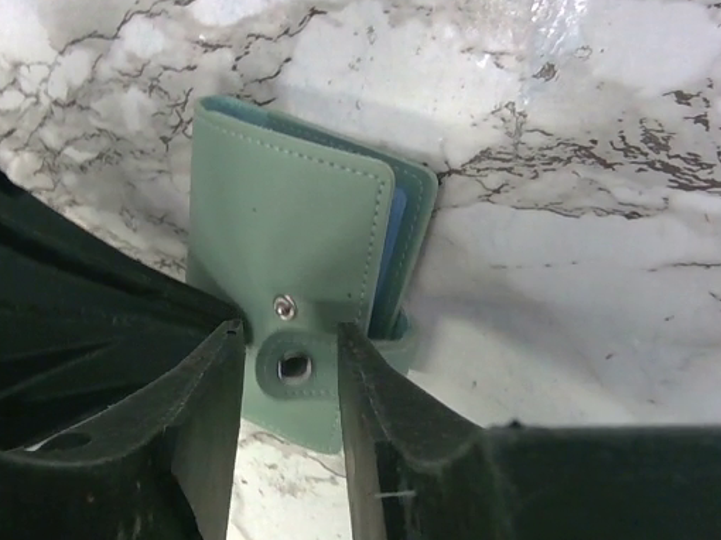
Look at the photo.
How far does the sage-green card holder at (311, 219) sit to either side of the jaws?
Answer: Right 6 millimetres.
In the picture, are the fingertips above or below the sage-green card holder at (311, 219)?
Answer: Below.
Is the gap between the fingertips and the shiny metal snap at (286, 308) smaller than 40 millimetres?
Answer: Yes.
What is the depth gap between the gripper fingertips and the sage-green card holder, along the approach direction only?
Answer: ~25 millimetres.
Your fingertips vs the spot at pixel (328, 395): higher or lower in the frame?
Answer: Higher.
